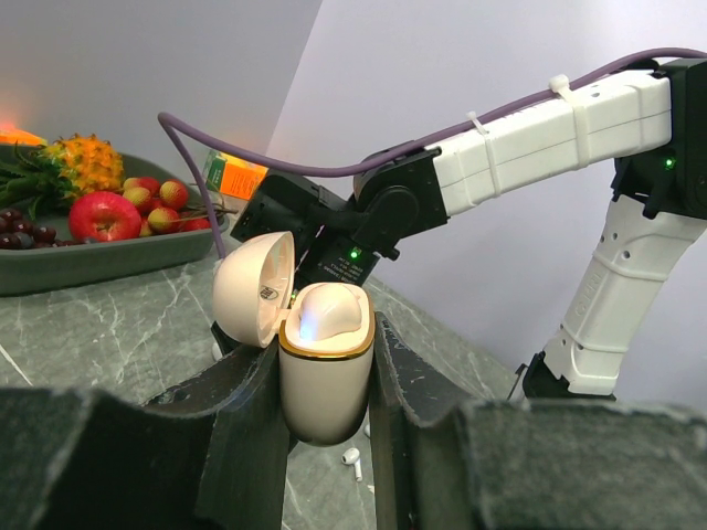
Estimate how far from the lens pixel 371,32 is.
Roughly 83.5 cm.
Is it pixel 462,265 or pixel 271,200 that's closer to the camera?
Pixel 271,200.
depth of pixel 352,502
Roughly 38.5 cm.
